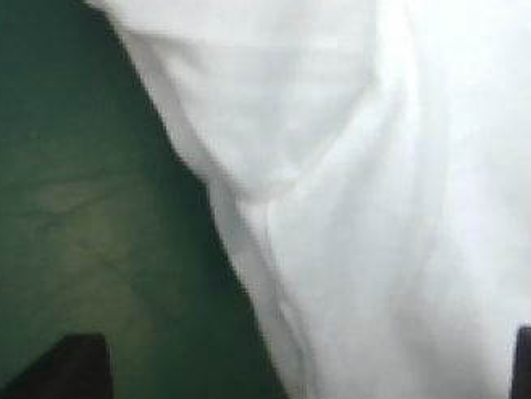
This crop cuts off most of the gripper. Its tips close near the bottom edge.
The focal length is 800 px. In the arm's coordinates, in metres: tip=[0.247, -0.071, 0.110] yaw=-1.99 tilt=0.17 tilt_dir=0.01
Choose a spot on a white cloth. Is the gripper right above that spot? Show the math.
White cloth: at (485, 79)
Spot straight below the gripper: (320, 338)
Error right in the image ≈ 0.029 m
Error up in the image ≈ 0.043 m
Image right, in the arm's axes = (cos(yaw), sin(yaw)) = (cos(-1.99), sin(-1.99)) = (-0.407, -0.913)
Image up, in the arm's axes = (-sin(yaw), cos(yaw)) = (0.913, -0.407)
Move = error right * image right + error up * image up = 0.029 * (-0.407, -0.913) + 0.043 * (0.913, -0.407) = (0.027, -0.044) m
Goal = tip + move = (0.247, -0.071) + (0.027, -0.044) = (0.274, -0.115) m
Distance to move = sqrt(0.027^2 + (-0.044)^2) = 0.052 m
Lined up (within 0.02 m)? 0.052 >= 0.02, so no
